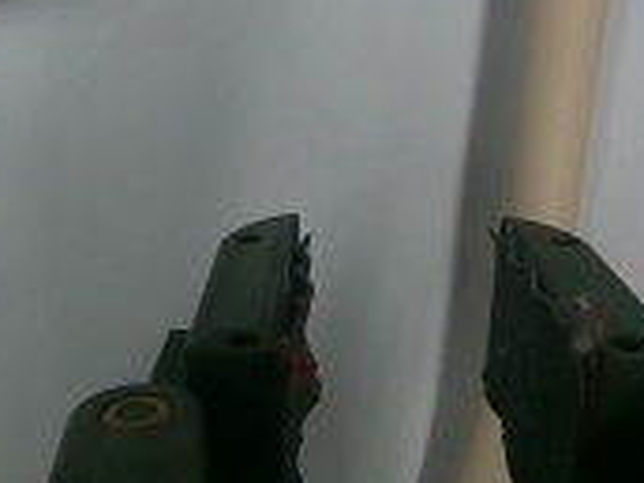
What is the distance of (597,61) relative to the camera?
15.7 cm

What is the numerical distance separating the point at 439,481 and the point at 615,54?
3.55 inches

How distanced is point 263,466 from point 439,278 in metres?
0.090

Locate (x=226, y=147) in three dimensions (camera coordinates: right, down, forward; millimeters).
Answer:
(-19, -19, 164)

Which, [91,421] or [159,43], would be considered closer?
[91,421]

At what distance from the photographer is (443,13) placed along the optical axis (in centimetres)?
16.0

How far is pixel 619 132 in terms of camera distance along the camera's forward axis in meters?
0.157

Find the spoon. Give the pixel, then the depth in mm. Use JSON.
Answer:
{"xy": [556, 91], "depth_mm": 157}

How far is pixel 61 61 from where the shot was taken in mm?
166

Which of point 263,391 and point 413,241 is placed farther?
point 413,241

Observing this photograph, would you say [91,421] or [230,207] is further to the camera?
[230,207]

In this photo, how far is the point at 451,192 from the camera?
0.525 feet

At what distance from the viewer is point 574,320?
80 millimetres

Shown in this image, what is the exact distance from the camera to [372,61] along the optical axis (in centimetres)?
16.1

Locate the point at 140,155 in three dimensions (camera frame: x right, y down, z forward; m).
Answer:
(-0.037, -0.017, 0.165)

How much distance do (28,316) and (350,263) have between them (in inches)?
2.66

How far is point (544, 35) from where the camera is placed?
157mm

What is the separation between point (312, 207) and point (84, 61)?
0.181 feet
